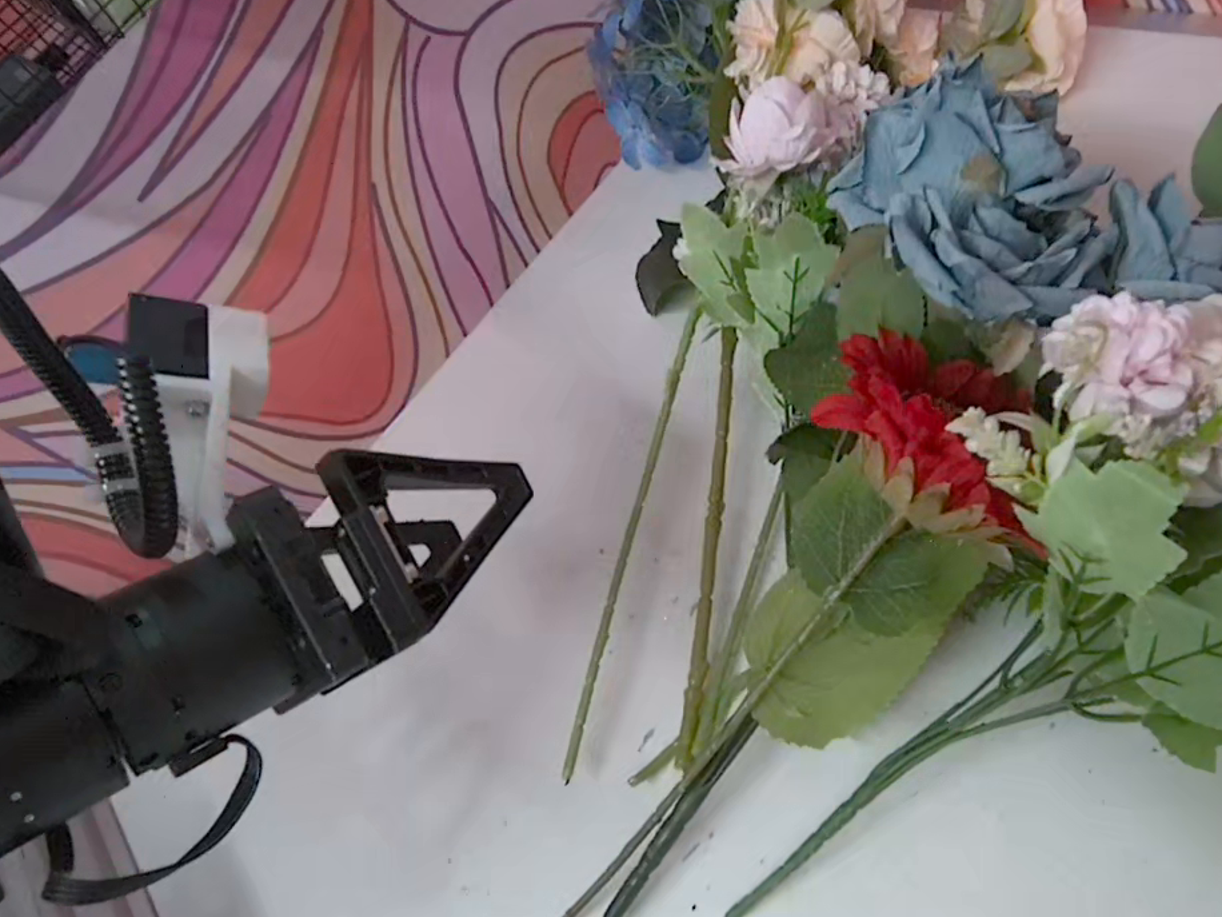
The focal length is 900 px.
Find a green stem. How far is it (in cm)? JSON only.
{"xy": [634, 529], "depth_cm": 46.1}
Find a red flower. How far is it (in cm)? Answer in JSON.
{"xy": [901, 401], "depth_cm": 27.7}
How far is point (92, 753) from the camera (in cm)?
27.2
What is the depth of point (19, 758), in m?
0.258
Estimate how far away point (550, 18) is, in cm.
65.9
